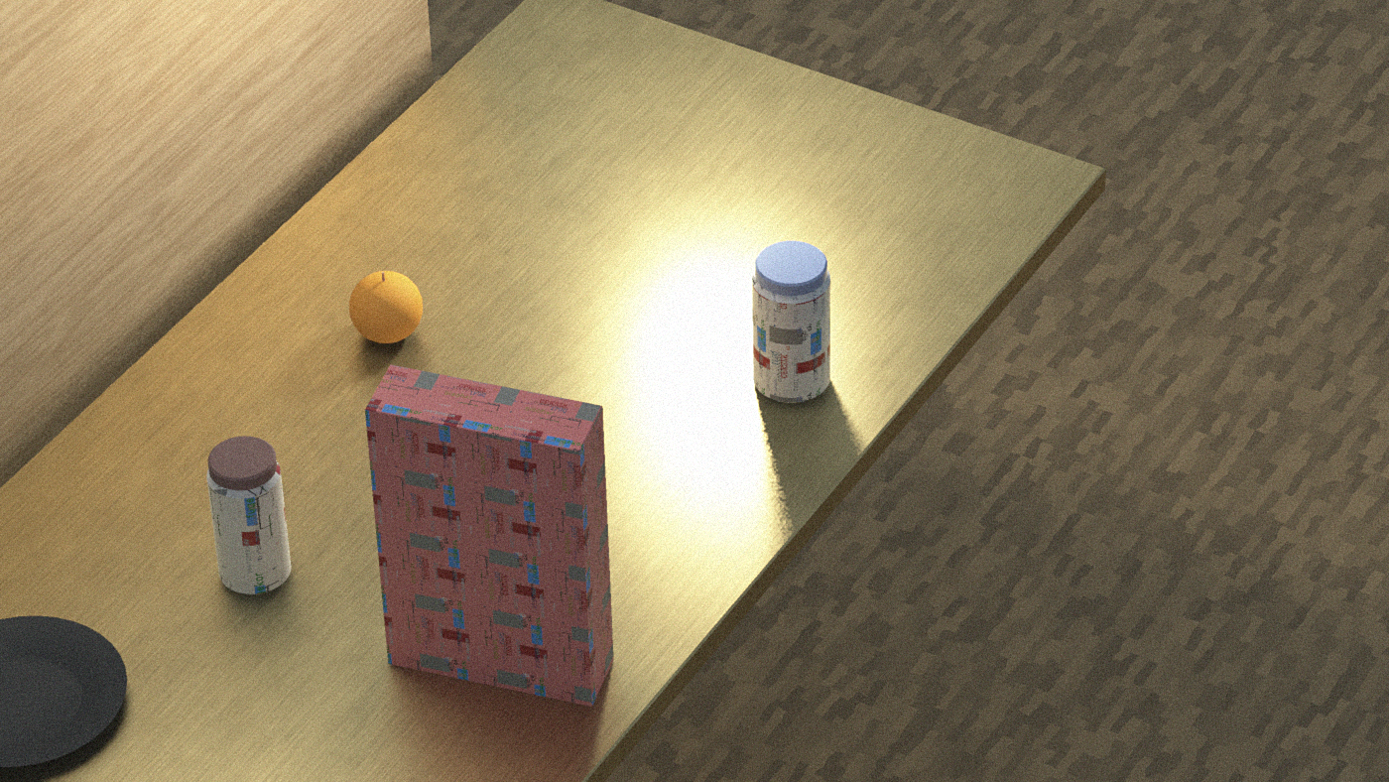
Compute the depth of the jar at pixel (248,515) in camera coordinates.
Options: 19.5 ft | 12.0 ft | 31.7 ft
Answer: 12.0 ft
Is the distance from the camera to pixel (1160,475) greater than the distance to pixel (565,640)?
Options: Yes | No
Answer: Yes
Distance from pixel (467,626) to the box at pixel (492,533)?
Options: 0.1 ft | 0.4 ft | 0.2 ft | 0.7 ft
Answer: 0.4 ft
What depth does the camera see the box at pixel (492,533) at?
Options: 5.5 ft | 1.2 ft | 2.6 ft | 11.5 ft
Answer: 11.5 ft
Range to pixel (26,694)?
Options: 8.3 ft | 11.9 ft | 5.7 ft
Answer: 11.9 ft
Estimate the distance between the camera and pixel (467,626).
Options: 11.8 ft | 6.3 ft | 22.0 ft
Answer: 11.8 ft
From this vantage point, how far off is pixel (606,716)?
Options: 11.8 ft | 43.0 ft | 82.0 ft | 22.6 ft
Answer: 11.8 ft
